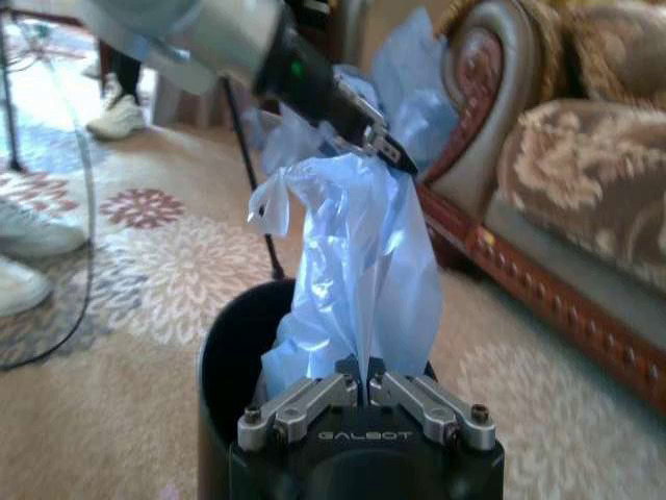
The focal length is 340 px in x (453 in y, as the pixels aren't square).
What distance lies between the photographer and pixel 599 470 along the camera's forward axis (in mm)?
636

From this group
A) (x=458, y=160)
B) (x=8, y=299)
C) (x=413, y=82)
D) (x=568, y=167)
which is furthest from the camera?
(x=413, y=82)

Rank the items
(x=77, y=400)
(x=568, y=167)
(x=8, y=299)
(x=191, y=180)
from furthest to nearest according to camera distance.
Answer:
(x=191, y=180)
(x=568, y=167)
(x=8, y=299)
(x=77, y=400)

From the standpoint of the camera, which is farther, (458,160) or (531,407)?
(458,160)

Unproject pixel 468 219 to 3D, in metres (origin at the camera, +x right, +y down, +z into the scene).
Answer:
(0.388, -0.081, 0.993)

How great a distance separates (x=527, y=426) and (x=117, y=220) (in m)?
1.050

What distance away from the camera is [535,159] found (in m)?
0.765

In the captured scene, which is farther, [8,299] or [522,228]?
[522,228]

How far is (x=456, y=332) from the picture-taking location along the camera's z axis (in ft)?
2.838

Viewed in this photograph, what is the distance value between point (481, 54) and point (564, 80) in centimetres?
21.1

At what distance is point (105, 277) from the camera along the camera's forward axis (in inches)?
28.37

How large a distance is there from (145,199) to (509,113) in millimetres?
1045

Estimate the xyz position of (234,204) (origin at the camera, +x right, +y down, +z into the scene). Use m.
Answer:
(-0.334, -0.125, 1.102)

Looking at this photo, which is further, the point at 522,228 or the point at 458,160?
the point at 458,160

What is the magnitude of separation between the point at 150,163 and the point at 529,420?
1.294m

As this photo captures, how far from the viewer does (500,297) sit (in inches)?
41.10

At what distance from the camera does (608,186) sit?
0.658 m

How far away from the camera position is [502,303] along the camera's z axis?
3.333 ft

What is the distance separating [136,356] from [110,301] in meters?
0.149

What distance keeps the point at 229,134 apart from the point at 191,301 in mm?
1075

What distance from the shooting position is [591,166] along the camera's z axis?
2.233 ft

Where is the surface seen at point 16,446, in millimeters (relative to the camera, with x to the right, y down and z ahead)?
(-422, 188, 442)

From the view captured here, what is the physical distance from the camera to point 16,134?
40.52 inches
